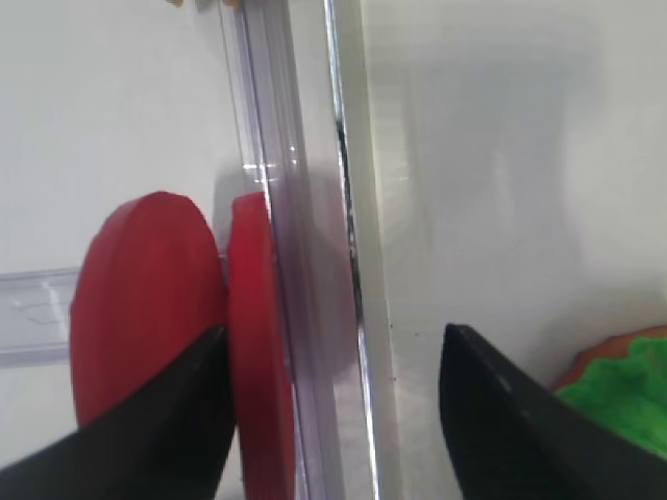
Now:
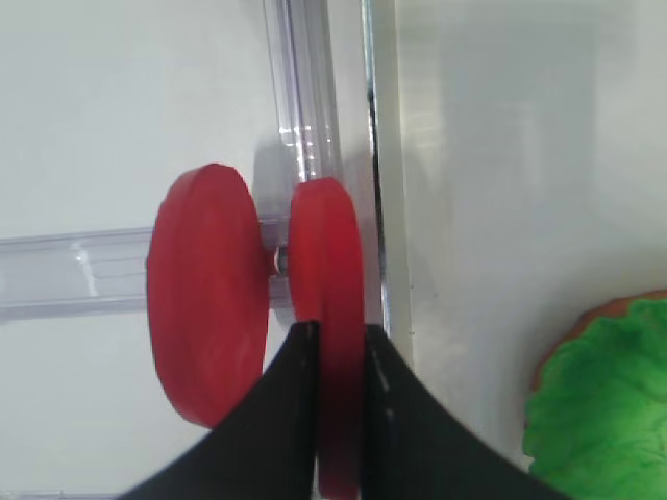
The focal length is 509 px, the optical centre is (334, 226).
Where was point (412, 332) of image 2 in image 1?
[393, 378]
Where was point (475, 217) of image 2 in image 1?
[457, 248]
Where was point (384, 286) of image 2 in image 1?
[361, 329]
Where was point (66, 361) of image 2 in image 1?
[3, 419]
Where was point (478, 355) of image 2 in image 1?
hidden
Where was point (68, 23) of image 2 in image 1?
[8, 43]
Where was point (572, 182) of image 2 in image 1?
[561, 209]
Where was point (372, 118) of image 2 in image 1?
[342, 141]
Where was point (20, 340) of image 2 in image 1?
out of view
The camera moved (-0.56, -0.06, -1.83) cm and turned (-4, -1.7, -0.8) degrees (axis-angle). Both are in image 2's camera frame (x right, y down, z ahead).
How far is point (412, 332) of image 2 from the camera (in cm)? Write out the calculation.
Same point in image 1: (393, 378)
Lens distortion: small
With the camera's turn undone = (393, 378) rotated by (4, 1.7, 0.8) degrees = (405, 341)
Shift in y = 341 - 332 = 9 px, too small to triangulate
Estimated depth ≈ 20.4 cm
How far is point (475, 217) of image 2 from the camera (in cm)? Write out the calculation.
Same point in image 1: (457, 248)
Lens distortion: small
With the camera's turn undone = (457, 248) rotated by (4, 1.7, 0.8) degrees = (473, 214)
Shift in y = 214 - 217 = -3 px, too small to triangulate
Estimated depth ≈ 19.0 cm
